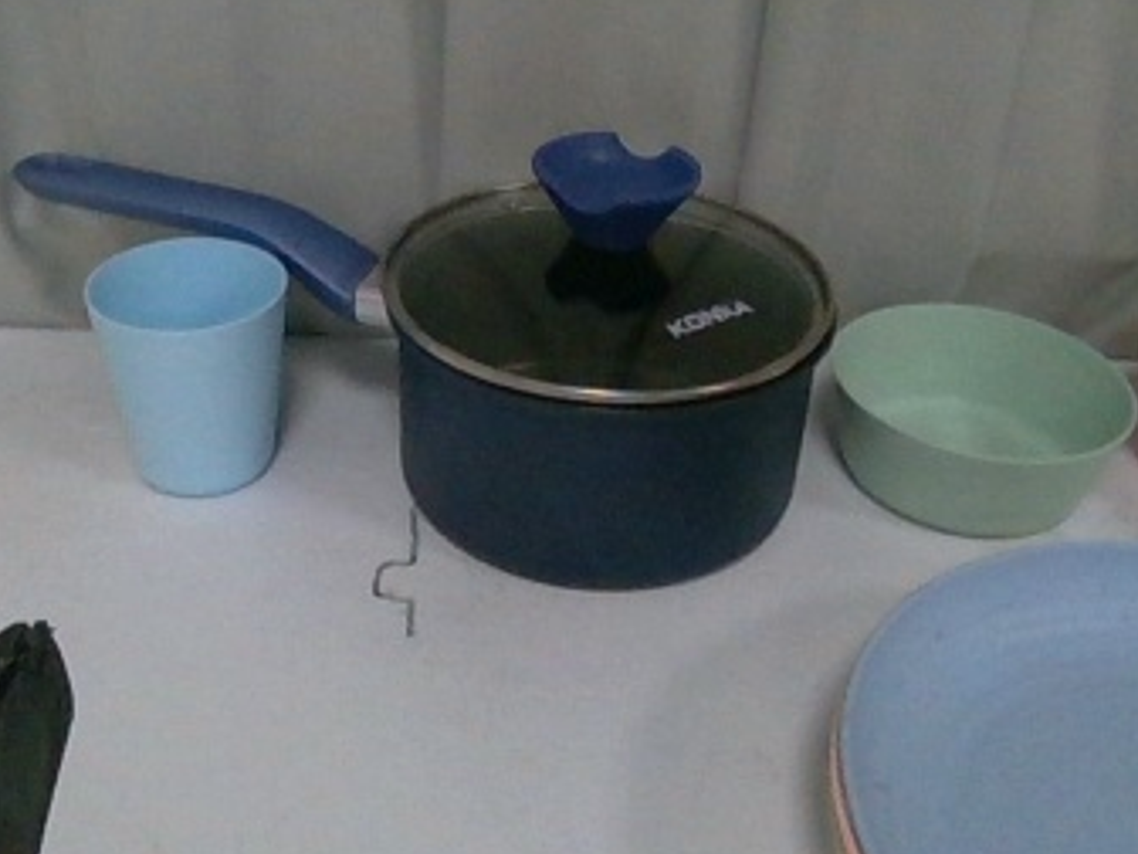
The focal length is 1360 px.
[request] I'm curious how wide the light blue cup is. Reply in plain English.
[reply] The real width of the light blue cup is roughly 2.5 inches.
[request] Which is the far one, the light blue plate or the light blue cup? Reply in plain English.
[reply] Comparing how far the light blue plate and the light blue cup are from the camera, the farther is the light blue cup.
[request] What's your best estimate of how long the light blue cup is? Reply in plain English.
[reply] The longest measurement of the light blue cup is around 4.1 inches.
